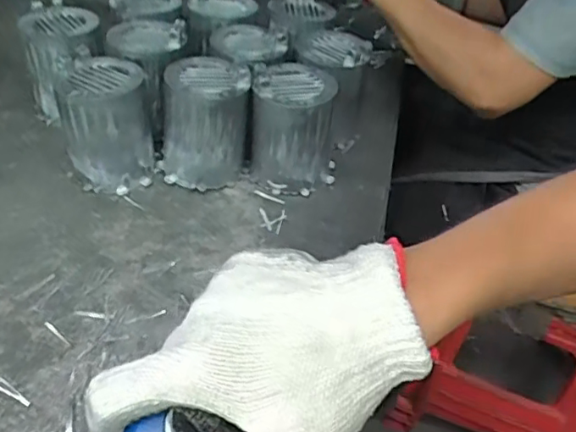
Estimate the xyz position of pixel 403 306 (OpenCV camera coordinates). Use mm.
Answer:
(53, 41, 261)

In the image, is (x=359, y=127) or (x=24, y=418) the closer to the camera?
(x=24, y=418)

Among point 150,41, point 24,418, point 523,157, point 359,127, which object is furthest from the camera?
point 523,157

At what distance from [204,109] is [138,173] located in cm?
11.3

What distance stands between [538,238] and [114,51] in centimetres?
49.5

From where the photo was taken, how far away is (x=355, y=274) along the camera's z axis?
27.9cm

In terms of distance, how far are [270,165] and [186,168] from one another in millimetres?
91

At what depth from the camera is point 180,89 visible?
549 millimetres

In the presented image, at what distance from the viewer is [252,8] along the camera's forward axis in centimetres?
71.9

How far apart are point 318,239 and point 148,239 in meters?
0.173

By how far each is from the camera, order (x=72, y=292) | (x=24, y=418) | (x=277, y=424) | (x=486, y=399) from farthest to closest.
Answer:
(x=486, y=399) > (x=72, y=292) > (x=24, y=418) > (x=277, y=424)

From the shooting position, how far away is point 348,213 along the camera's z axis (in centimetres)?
63.6

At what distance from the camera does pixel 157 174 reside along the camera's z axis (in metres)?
0.642

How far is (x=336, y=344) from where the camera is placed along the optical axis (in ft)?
0.834

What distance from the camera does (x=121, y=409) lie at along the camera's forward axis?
0.247 metres

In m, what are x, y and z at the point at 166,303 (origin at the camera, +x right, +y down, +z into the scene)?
(-0.108, 0.078, 0.507)

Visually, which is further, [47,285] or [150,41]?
[150,41]

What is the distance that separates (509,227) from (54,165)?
0.510 meters

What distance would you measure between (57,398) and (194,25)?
0.482 m

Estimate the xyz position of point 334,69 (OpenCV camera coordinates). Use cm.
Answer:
(5.0, -15.8, 61.5)

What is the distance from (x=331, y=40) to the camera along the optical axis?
2.204 ft

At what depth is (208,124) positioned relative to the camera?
0.572 m

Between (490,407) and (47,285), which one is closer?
(47,285)
